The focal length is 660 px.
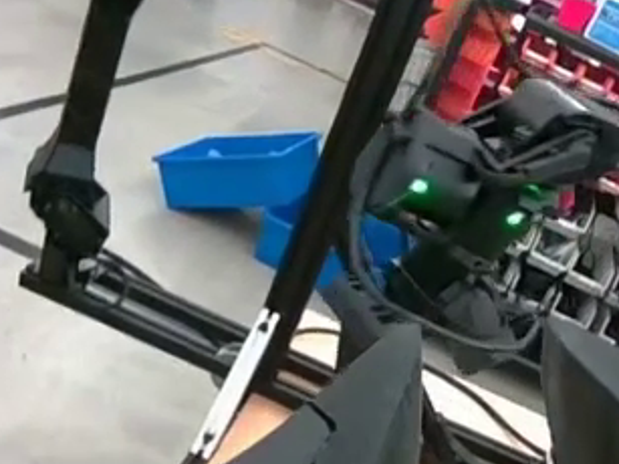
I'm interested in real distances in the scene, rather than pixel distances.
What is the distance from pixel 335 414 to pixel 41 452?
1666 mm

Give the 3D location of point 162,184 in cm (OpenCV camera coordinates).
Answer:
(-55.0, -18.2, 263.3)

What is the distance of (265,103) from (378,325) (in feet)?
11.712

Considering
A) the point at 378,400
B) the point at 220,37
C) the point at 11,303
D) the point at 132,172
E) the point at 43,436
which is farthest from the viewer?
the point at 220,37

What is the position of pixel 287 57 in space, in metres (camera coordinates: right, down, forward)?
(-0.140, -1.278, 4.867)

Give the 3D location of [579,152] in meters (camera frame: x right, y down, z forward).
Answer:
(0.180, -0.053, 0.412)

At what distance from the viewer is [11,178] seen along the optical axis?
97.29 inches

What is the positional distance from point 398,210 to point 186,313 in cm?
42.4

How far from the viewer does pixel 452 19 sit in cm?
251.7

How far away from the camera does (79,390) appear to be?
1.746 m

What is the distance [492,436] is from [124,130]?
2.628m

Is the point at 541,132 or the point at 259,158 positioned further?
the point at 259,158

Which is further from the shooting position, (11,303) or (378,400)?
(11,303)

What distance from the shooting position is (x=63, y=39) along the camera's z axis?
3.696 metres

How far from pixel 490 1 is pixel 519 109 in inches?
86.03

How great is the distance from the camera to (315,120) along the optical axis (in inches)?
156.01

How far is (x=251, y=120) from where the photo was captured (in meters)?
3.638

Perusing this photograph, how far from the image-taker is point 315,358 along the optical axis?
0.796m

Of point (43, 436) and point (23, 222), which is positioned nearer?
point (43, 436)

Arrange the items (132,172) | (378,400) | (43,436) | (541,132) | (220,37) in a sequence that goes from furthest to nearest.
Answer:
1. (220,37)
2. (132,172)
3. (43,436)
4. (541,132)
5. (378,400)

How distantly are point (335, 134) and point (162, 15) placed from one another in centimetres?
420.6

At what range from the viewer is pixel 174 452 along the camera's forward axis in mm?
1657

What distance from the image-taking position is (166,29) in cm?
428.1
